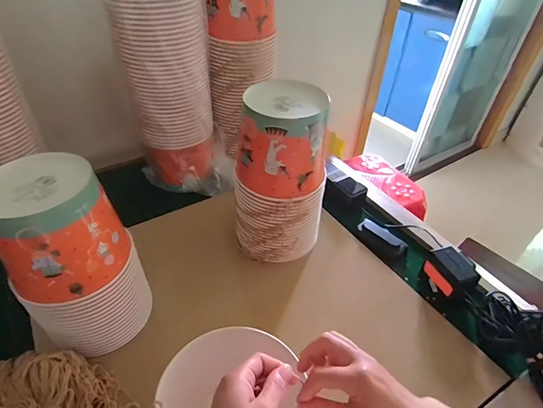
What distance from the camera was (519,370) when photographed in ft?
1.702

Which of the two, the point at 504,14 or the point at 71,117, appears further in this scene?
the point at 504,14

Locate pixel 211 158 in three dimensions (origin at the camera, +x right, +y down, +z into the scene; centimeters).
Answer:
(-14.4, -10.7, 82.2)

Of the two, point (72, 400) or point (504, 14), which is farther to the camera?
point (504, 14)

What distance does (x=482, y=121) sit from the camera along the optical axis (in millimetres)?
2306

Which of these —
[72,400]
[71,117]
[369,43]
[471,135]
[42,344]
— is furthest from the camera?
[471,135]

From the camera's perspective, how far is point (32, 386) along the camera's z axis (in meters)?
0.406

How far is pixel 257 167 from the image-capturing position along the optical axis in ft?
1.760

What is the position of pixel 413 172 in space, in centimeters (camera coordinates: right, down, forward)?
(87.5, -18.9, 222.2)

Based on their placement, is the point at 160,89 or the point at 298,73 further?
the point at 298,73

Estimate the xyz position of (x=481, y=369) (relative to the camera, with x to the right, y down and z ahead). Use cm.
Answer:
(30.6, 24.3, 51.3)

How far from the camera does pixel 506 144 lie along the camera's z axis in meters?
2.382

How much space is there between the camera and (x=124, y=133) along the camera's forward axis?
881 millimetres

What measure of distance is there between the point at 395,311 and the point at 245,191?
32.9 cm

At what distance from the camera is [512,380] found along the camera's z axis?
1.652 feet

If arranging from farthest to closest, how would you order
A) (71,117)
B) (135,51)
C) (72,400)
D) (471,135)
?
(471,135), (71,117), (135,51), (72,400)

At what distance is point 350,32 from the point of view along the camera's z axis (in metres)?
1.329

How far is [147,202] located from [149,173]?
72 mm

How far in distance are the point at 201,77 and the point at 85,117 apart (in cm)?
34.8

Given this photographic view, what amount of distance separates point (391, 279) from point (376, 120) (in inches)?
86.50

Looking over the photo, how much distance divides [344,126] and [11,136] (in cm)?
126.5

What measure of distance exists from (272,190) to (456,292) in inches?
13.68

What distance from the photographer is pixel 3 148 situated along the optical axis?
1.797ft
